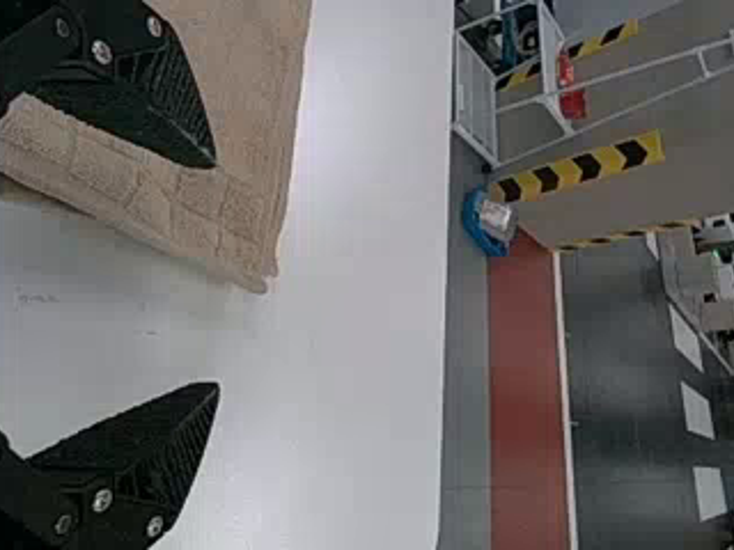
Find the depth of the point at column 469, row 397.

It's 205.6 centimetres away.

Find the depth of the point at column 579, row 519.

It's 268.8 centimetres away.

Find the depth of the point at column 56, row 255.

It's 24.2 centimetres away.

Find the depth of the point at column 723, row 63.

It's 183.4 centimetres away.

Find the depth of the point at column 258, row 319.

It's 31.9 centimetres away.

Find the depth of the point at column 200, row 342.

It's 28.7 centimetres away.

